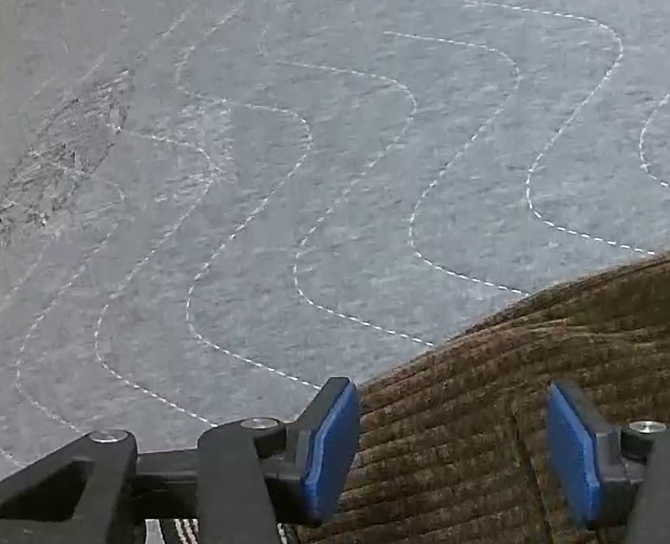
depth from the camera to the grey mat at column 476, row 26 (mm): 346
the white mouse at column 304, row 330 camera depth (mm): no white mouse in view
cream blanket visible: false
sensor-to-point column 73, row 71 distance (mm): 438
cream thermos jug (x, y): cream thermos jug not found
